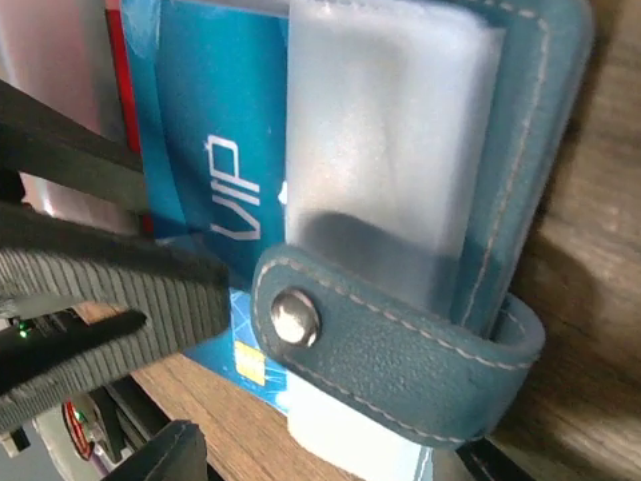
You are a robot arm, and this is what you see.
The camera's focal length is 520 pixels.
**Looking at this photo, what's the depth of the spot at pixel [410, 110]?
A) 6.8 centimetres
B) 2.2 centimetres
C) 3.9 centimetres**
A

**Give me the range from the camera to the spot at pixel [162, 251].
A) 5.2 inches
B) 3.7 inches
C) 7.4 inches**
B

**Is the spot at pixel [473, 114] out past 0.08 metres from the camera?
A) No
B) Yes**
A

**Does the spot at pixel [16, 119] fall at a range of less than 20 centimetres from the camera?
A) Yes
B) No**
A

